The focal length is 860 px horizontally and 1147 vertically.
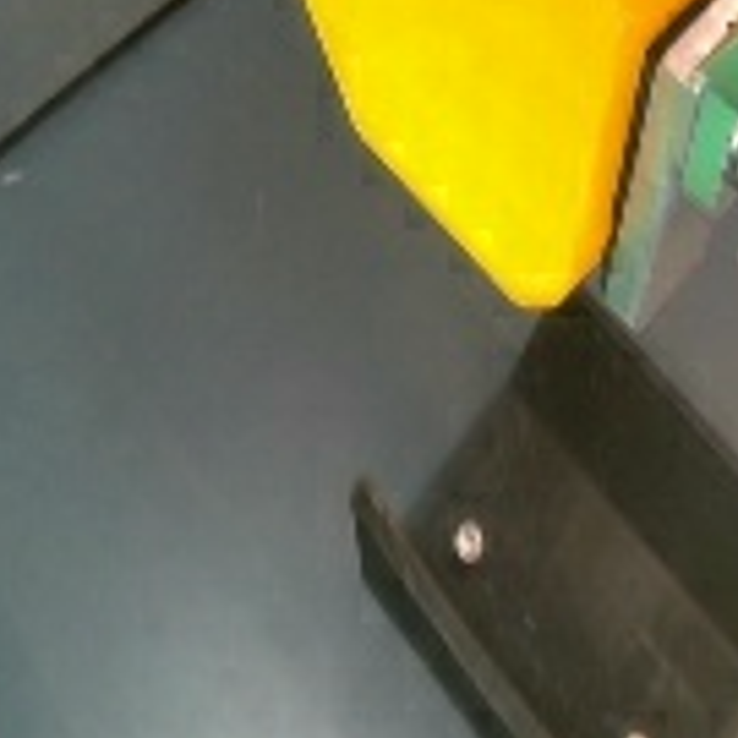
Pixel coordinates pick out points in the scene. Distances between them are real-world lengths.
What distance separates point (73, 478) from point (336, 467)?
9.7 cm

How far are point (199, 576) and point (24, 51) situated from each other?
0.18 m

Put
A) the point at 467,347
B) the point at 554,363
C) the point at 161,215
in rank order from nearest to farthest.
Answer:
the point at 554,363 → the point at 467,347 → the point at 161,215

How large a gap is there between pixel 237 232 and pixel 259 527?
0.312ft

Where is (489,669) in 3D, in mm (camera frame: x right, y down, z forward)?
(34, 63, 246)

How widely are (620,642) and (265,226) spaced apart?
0.606 feet

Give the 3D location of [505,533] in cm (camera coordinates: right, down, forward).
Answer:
(4.9, 4.4, 30.7)

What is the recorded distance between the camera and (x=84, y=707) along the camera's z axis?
0.30 m

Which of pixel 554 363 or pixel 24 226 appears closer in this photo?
pixel 554 363

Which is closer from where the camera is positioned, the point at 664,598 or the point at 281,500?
the point at 664,598

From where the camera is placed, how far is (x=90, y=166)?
371mm

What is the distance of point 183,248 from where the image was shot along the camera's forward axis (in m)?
0.36

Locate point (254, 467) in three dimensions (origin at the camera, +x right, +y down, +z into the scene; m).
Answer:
(-0.042, 0.027, 0.327)

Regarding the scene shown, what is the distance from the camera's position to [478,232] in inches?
5.60

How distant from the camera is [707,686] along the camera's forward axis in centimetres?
28.8

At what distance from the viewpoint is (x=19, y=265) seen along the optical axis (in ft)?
1.17

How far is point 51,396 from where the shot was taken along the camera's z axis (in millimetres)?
339

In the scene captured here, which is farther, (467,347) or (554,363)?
(467,347)

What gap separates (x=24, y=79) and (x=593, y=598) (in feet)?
0.92

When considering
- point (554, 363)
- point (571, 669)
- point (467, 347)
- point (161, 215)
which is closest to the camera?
point (571, 669)

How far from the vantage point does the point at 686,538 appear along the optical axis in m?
0.29

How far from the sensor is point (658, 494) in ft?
0.97

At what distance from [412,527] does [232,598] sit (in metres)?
0.07
